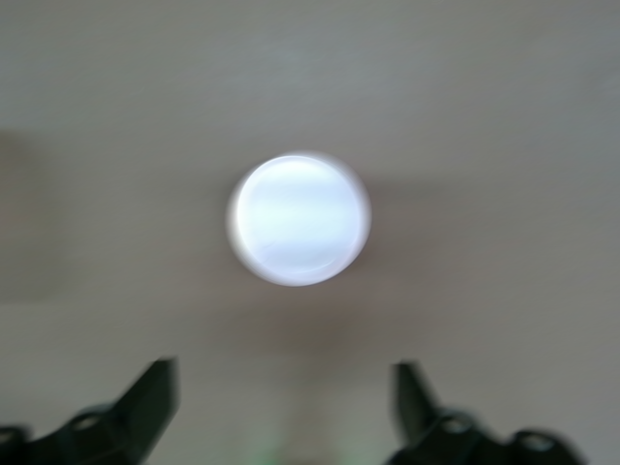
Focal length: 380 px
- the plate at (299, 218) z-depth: 53.0 centimeters
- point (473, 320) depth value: 57.7 centimeters
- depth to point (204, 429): 63.8 centimeters
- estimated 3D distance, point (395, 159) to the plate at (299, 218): 15.6 centimeters
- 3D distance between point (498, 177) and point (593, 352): 33.4 centimeters
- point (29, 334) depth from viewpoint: 59.0 centimeters
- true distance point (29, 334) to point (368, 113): 62.1 centimeters
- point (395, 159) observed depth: 51.1 centimeters
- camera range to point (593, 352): 58.9 centimeters
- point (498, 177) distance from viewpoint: 51.6 centimeters
